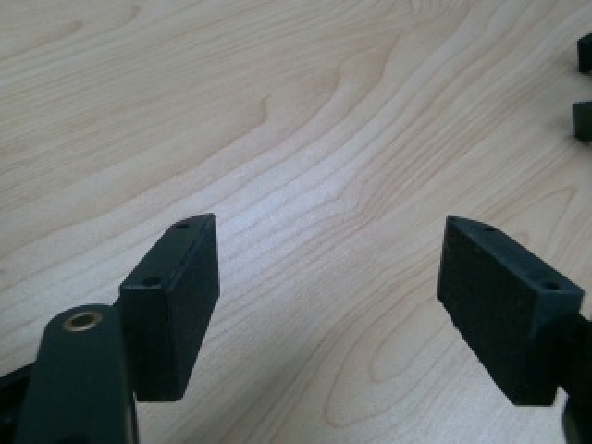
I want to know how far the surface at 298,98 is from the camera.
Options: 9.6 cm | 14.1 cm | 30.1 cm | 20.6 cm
20.6 cm
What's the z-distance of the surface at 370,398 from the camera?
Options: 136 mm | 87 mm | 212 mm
136 mm
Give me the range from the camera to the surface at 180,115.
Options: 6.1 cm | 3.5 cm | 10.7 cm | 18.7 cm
18.7 cm
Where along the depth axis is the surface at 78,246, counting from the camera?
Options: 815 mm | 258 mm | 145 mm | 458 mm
145 mm
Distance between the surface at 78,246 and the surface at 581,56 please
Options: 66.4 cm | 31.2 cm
31.2 cm
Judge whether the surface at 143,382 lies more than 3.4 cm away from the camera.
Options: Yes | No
Yes
